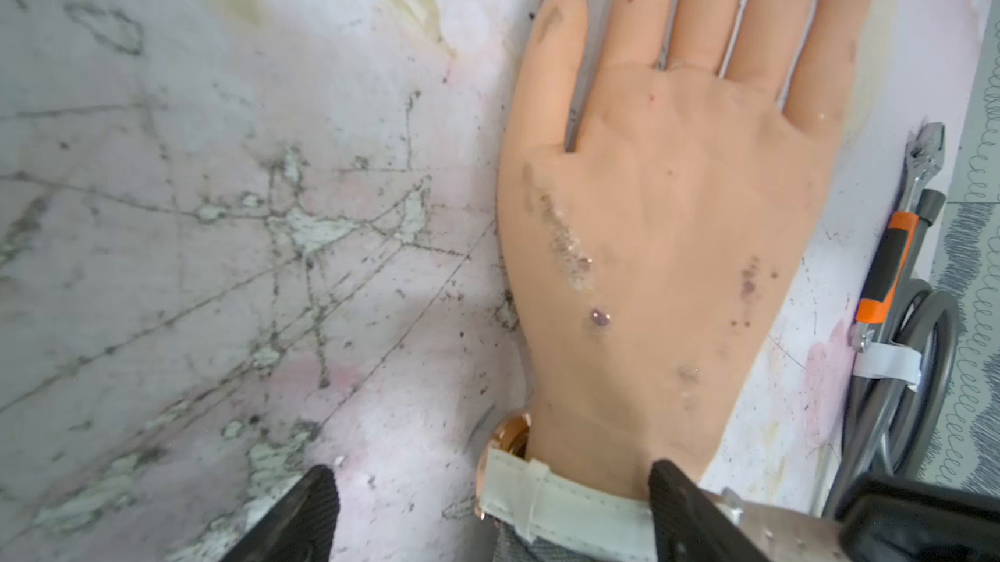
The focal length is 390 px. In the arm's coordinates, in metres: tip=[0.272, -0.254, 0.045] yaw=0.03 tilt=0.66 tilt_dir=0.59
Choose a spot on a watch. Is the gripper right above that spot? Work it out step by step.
Watch: at (571, 514)
Spot straight below the gripper: (437, 428)
Gap right in the picture ≈ 0.020 m
Gap up in the picture ≈ -0.011 m
Picture right, in the arm's axes = (cos(yaw), sin(yaw)) = (cos(0.03), sin(0.03)) = (1.000, 0.030)
Picture up, in the arm's axes = (-sin(yaw), cos(yaw)) = (-0.030, 1.000)
Move = gap right × picture right + gap up × picture up = 0.020 × (1.000, 0.030) + (-0.011) × (-0.030, 1.000) = (0.020, -0.010) m
Target = tip + move = (0.272, -0.254) + (0.020, -0.010) = (0.292, -0.264) m
Length of the move = √(0.020² + (-0.010)²) = 0.022 m
Lined up (within 0.02 m)? 0.022 ≥ 0.02, so no
